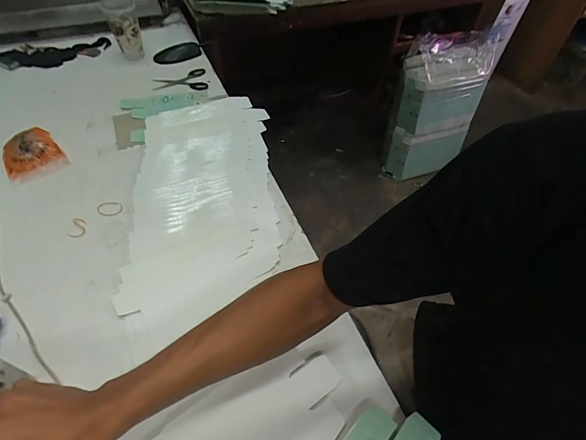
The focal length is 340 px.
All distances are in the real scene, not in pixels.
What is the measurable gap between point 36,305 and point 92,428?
1.071ft

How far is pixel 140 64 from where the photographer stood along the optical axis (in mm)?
1010

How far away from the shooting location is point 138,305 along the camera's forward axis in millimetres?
528

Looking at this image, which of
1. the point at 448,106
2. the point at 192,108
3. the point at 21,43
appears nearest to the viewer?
the point at 192,108

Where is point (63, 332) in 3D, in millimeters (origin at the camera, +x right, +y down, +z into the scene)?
(-337, 165, 507)

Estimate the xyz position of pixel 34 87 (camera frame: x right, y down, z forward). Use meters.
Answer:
(-0.744, -0.381, 0.991)

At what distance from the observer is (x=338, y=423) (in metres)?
0.442

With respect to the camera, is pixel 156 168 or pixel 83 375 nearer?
pixel 83 375

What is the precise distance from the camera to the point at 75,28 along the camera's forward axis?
114.0 centimetres

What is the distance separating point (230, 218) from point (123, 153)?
34.0 centimetres

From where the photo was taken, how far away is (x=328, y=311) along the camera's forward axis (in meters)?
0.387

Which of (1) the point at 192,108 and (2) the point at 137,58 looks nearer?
(1) the point at 192,108

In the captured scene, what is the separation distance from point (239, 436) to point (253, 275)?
22.7 centimetres

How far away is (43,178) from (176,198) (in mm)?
288

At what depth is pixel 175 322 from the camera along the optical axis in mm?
525

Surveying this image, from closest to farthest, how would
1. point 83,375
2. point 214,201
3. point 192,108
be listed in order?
point 83,375, point 214,201, point 192,108

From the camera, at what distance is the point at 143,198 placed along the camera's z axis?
649 millimetres

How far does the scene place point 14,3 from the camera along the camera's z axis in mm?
1108

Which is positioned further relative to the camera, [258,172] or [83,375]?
[258,172]

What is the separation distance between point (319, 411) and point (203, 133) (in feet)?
2.018

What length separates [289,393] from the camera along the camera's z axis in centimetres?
45.5

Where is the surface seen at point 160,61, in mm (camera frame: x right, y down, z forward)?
(-398, -479, 1040)

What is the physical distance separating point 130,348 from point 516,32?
249.4 centimetres
